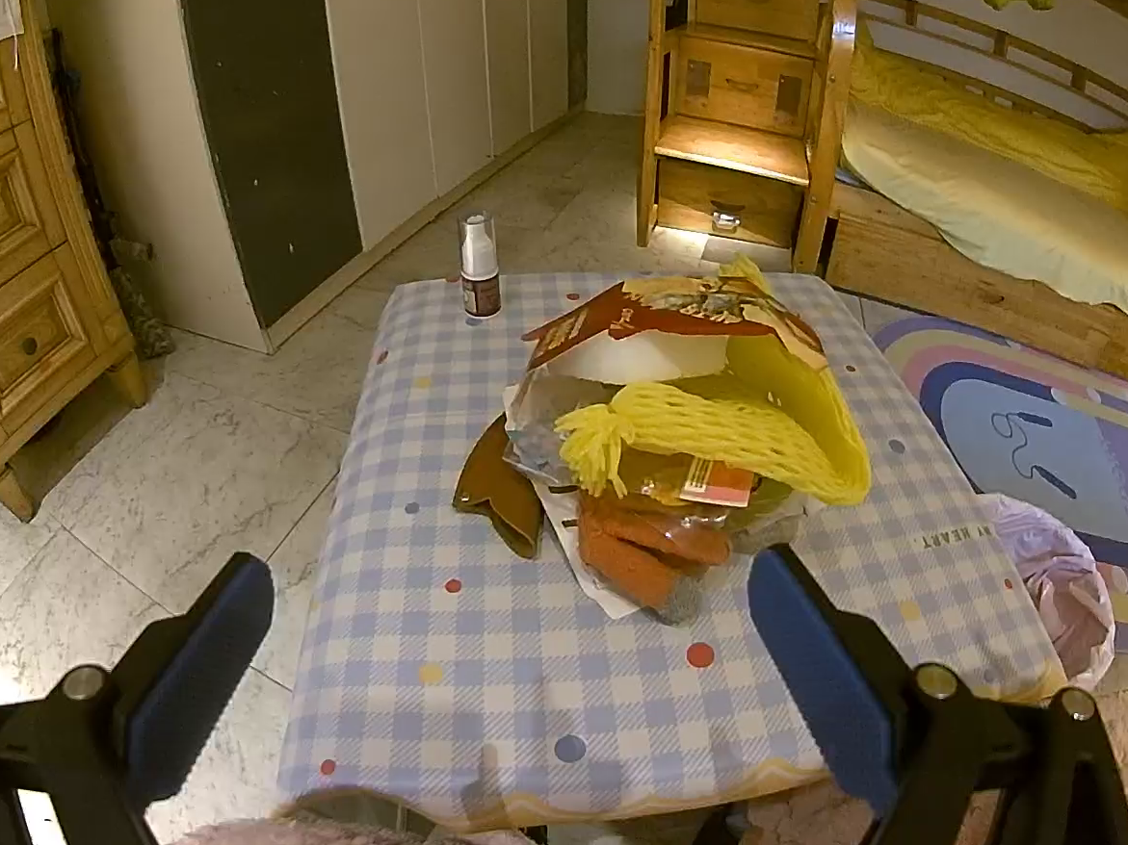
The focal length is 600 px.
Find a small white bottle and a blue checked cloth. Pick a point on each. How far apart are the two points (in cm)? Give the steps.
Small white bottle: at (476, 231), depth ≈ 49.1 cm
Blue checked cloth: at (465, 687), depth ≈ 27.8 cm
Offset in the image plane ≈ 29.0 cm
Depth offset = 49.1 - 27.8 = 21.3 cm
Straight-line distance = sqrt(offset in the image plane^2 + depth offset^2) = sqrt(29.0^2 + 21.3^2) = 36.0 cm
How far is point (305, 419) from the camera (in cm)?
109.2
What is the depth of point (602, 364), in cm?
30.9
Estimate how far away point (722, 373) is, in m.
0.315
